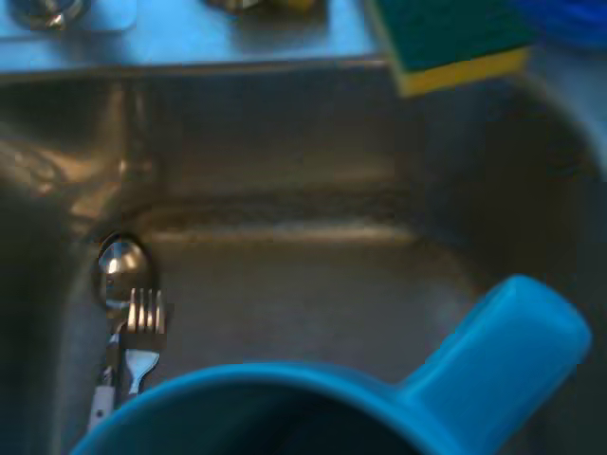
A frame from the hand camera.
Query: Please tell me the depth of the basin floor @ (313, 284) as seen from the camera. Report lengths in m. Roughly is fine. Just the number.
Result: 0.41
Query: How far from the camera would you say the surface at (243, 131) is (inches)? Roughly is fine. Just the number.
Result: 14
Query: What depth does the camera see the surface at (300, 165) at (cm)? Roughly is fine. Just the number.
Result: 39
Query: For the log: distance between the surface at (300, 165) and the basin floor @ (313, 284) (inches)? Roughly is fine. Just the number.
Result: 3
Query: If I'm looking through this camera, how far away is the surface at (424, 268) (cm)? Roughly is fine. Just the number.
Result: 41
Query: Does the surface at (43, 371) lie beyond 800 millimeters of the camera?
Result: No.
